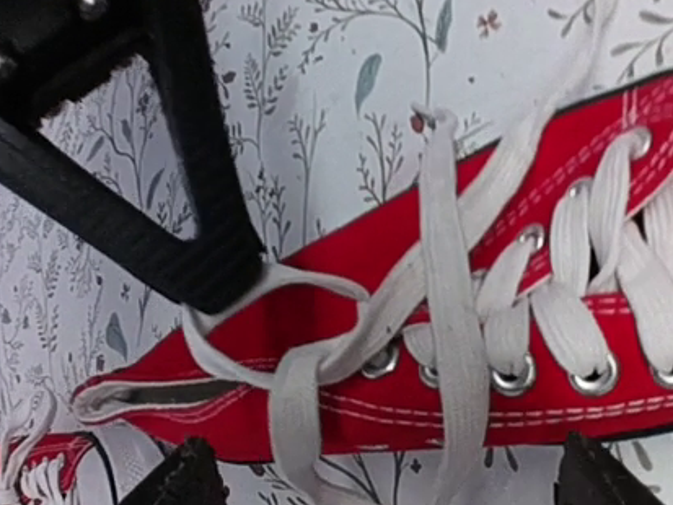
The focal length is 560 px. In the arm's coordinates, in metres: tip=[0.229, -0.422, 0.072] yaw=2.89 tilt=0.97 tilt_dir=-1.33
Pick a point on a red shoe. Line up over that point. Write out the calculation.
Red shoe: pixel (43, 487)
Spot straight below the gripper: (435, 457)
Offset right in the picture: about -0.223 m
Offset up in the picture: about -0.049 m
Picture right, in the arm's axes = (cos(yaw), sin(yaw)) = (cos(2.89), sin(2.89)) = (-0.969, 0.249)
Picture up, in the arm's axes = (-sin(yaw), cos(yaw)) = (-0.249, -0.969)
Move = offset right * picture right + offset up * picture up = -0.223 * (-0.969, 0.249) + (-0.049) * (-0.249, -0.969) = (0.228, -0.008) m
New position = tip + move = (0.229, -0.422) + (0.228, -0.008) = (0.457, -0.430) m
Distance to move = sqrt(0.228^2 + (-0.008)^2) = 0.228 m
Lined up before the move (within 0.02 m)? 0.228 >= 0.02, so no
